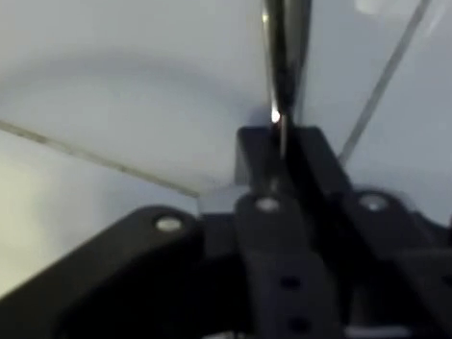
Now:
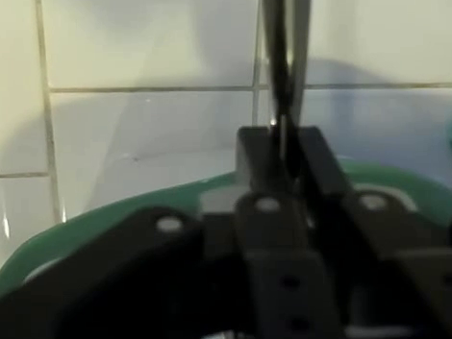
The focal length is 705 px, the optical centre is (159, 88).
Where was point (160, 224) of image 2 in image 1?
on the gripper
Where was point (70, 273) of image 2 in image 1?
on the gripper
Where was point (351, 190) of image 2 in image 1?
on the gripper
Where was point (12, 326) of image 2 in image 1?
on the gripper
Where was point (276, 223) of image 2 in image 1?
on the gripper
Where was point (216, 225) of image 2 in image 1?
on the gripper
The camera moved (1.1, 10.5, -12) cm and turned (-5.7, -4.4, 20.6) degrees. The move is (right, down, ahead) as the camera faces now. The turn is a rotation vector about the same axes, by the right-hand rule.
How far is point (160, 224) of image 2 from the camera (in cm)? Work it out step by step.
In image 1: it moves with the camera, so can't triangulate
Estimated depth ~ 11.9 cm
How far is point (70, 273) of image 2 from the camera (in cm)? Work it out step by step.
In image 1: it moves with the camera, so can't triangulate
Estimated depth ~ 10.7 cm
